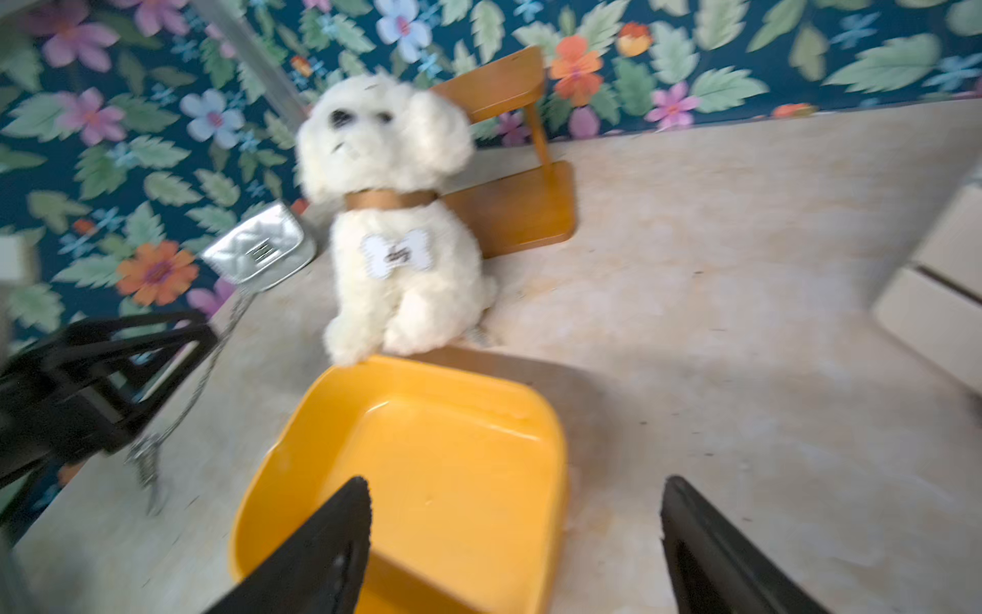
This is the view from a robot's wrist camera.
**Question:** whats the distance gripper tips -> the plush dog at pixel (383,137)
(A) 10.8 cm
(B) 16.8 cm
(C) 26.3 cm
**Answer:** (C) 26.3 cm

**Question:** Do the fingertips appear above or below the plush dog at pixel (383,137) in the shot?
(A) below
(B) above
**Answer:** (A) below

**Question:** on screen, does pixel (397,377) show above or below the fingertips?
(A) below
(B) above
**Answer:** (B) above

